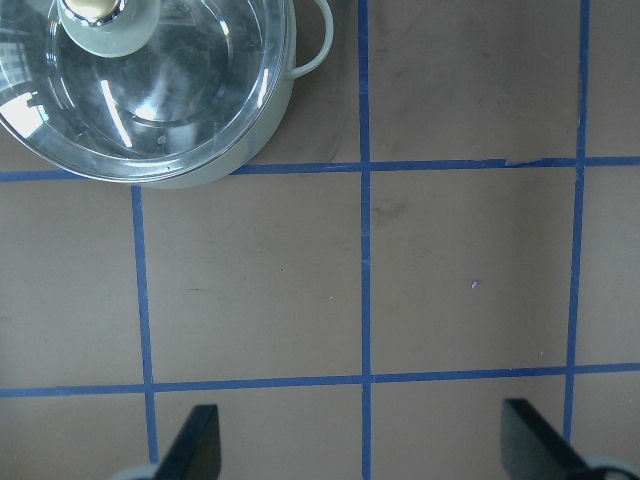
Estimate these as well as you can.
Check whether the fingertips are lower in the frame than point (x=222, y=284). Yes.
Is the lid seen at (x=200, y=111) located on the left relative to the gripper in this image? yes
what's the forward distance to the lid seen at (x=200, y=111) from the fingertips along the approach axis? I'd say 23.1 centimetres.
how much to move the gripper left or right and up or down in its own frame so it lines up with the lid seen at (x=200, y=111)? It's 11.2 centimetres to the left and 14.3 centimetres up in the gripper's frame.
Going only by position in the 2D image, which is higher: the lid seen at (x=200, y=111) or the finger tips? The lid seen at (x=200, y=111) is higher in the 2D image.
